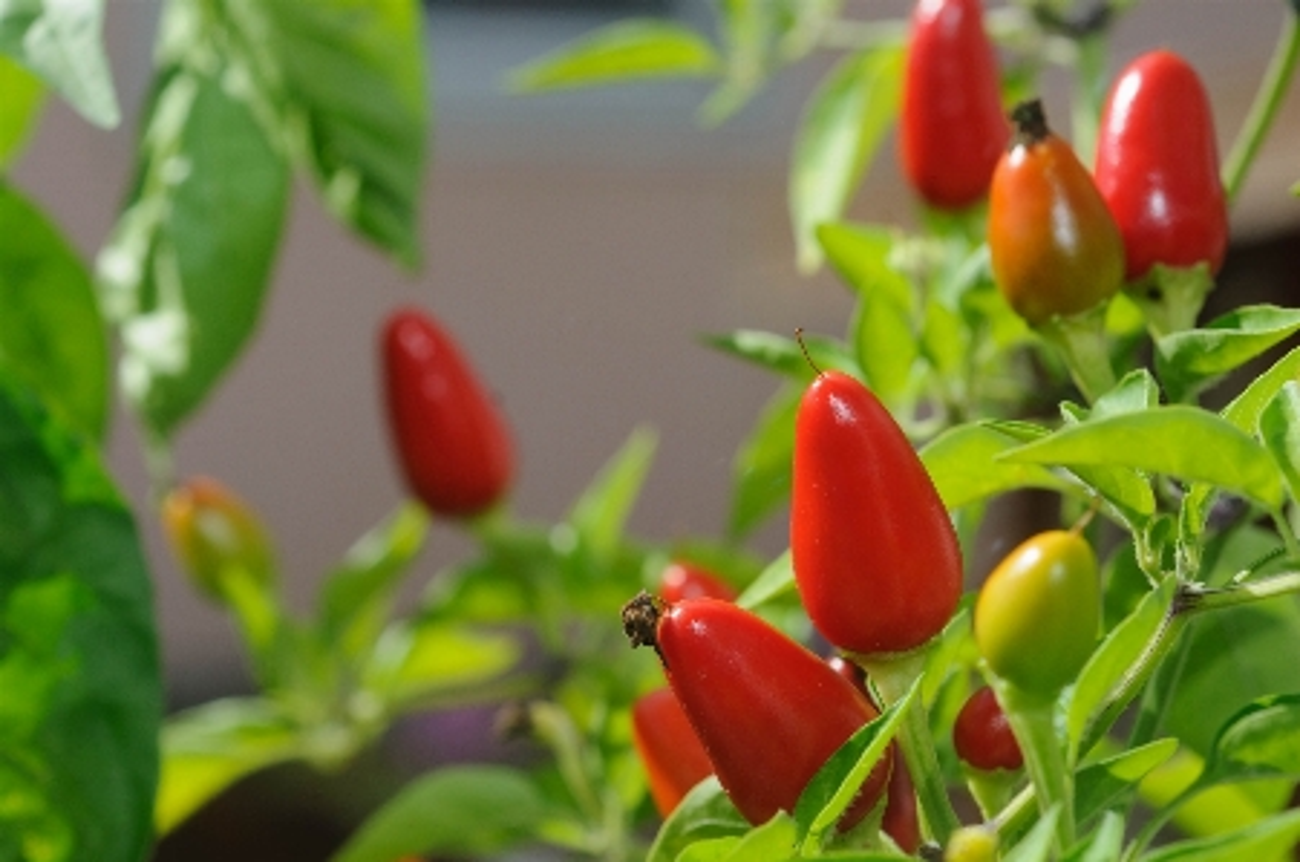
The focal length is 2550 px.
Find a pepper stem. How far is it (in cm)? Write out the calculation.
Position in the image: (915, 736)
Edges: (889, 655), (946, 843)
Span in the image = √((946 - 889)² + (843 - 655)²) = 196 px
Real span ≈ 1.6 cm
Distance from the camera = focal length × real span / span in the image = 2550 × 1.6 / 196 = 20.8 cm
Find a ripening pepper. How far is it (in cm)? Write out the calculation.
Position in the image: (869, 526)
Edges: (828, 373), (900, 650)
Span in the image = √((900 - 828)² + (650 - 373)²) = 286 px
Real span ≈ 2.3 cm
Distance from the camera = focal length × real span / span in the image = 2550 × 2.3 / 286 = 20.5 cm
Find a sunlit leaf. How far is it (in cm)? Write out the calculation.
Position in the image: (621, 56)
Edges: (511, 73), (707, 44)
Span in the image = √((707 - 511)² + (73 - 44)²) = 198 px
Real span ≈ 2.8 cm
Distance from the camera = focal length × real span / span in the image = 2550 × 2.8 / 198 = 36.1 cm
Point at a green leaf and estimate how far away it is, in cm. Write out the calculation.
Position in the image: (191, 246)
Edges: (159, 436), (223, 79)
Span in the image = √((223 - 159)² + (436 - 79)²) = 363 px
Real span ≈ 4.1 cm
Distance from the camera = focal length × real span / span in the image = 2550 × 4.1 / 363 = 28.8 cm
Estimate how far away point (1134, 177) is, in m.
0.23
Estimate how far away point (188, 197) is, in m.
0.28
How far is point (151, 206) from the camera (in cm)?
29.2
